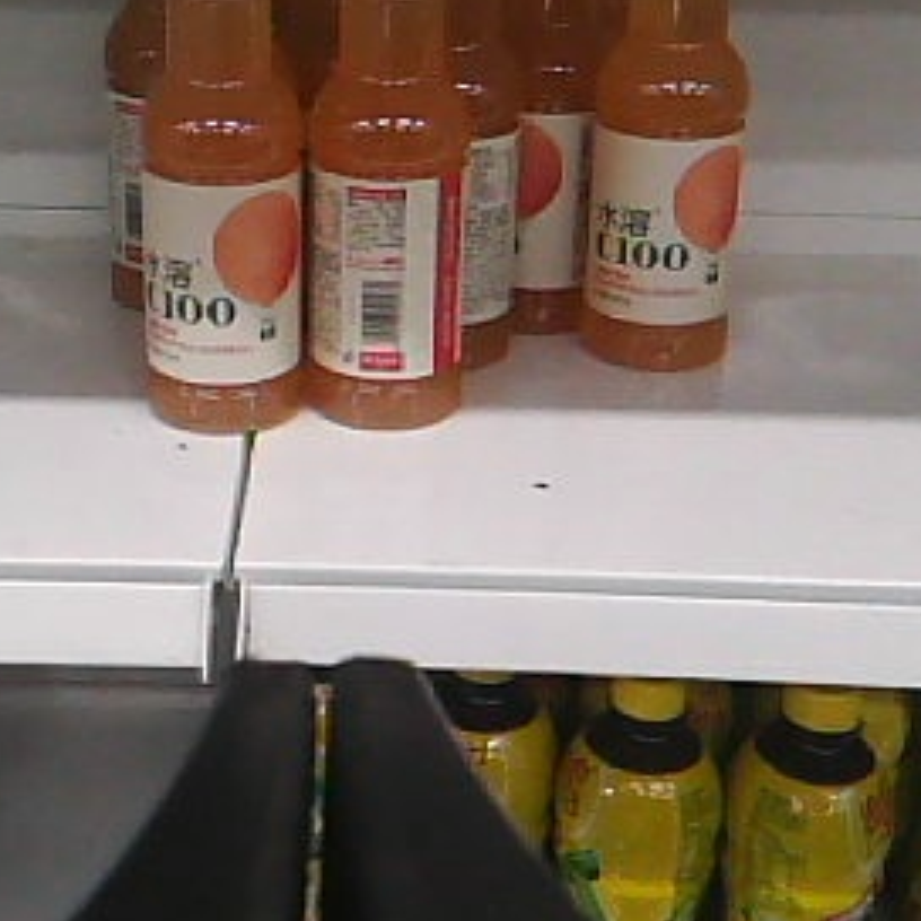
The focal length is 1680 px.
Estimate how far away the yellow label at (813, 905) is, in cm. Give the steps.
Real size ≈ 5.2 cm
Edges: (729, 894), (863, 913)
Size in pixels = √((863 - 729)² + (913 - 894)²) = 135 px
Depth = focal length · real size / size in pixels = 1680 · 5.2 / 135 = 64.7 cm
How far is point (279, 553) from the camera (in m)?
0.578
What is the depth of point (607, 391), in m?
0.705
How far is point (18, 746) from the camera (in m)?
0.953
